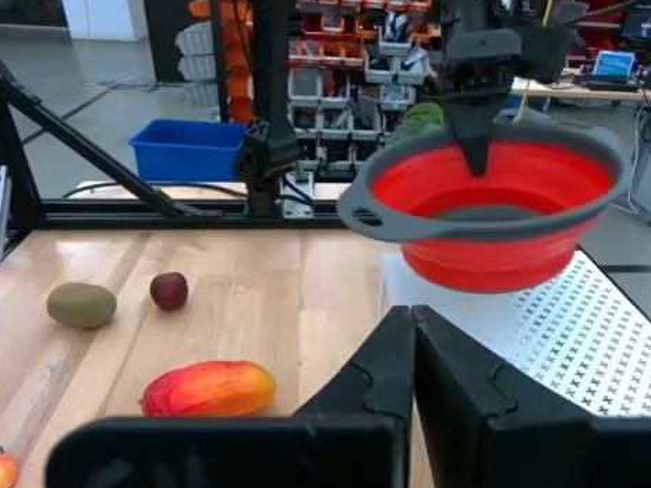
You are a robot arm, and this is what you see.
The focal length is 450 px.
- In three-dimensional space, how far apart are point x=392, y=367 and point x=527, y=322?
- 33 centimeters
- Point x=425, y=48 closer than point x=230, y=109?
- yes
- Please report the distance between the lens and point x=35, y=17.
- 563 centimeters
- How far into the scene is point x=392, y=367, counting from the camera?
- 7 centimeters
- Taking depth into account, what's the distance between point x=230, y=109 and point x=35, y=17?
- 442 centimeters
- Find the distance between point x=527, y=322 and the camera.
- 36 centimeters
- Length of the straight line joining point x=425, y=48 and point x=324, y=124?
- 64 centimeters
